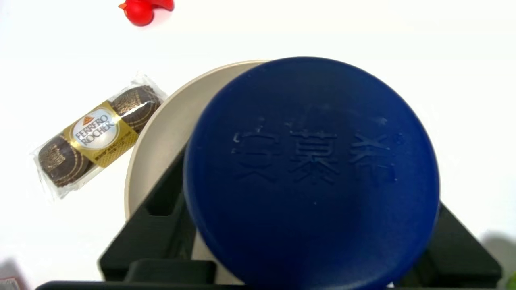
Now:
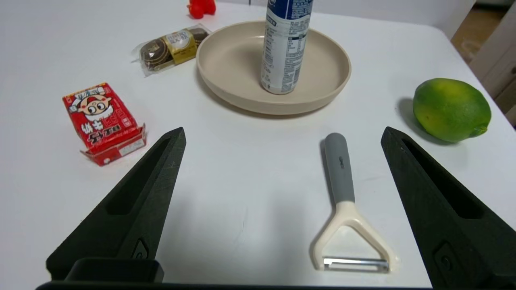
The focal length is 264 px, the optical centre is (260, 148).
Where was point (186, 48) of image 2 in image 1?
[115, 142]
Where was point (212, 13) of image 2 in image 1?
[168, 8]
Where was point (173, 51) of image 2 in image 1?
[93, 155]
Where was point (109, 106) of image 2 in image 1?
out of view
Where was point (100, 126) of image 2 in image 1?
out of view
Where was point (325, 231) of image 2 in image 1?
out of view
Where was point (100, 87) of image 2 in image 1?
out of view
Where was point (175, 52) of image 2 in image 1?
[96, 155]
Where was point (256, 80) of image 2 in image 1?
hidden
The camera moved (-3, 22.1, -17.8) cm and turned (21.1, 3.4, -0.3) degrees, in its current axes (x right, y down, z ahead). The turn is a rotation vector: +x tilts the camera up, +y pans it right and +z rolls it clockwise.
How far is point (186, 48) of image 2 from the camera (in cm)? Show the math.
Match in image 1: (115, 142)
Lens distortion: small
With the camera's turn undone = (115, 142) rotated by (-21.1, -3.4, 0.3) degrees = (83, 244)
Shift in y = 244 − 48 = 196 px
Pixels from centre = 244 − 148 = 96 px
Depth = (focal length × move down − pixels from centre × move ahead) / shift = (264 × 22.1 − 96 × (-17.8)) / 196 = (5834.4 − (-1708.8)) / 196 = 7543.2 / 196 = 38.5 cm
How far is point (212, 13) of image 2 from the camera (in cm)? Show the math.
Match in image 1: (168, 8)
Lens distortion: small
With the camera's turn undone = (168, 8) rotated by (-21.1, -3.4, 0.3) degrees = (162, 114)
Shift in y = 114 − 13 = 101 px
Pixels from centre = 114 − 148 = -34 px
Depth = (focal length × move down − pixels from centre × move ahead) / shift = (264 × 22.1 − (-34) × (-17.8)) / 101 = (5834.4 − 605.2) / 101 = 5229.2 / 101 = 51.8 cm
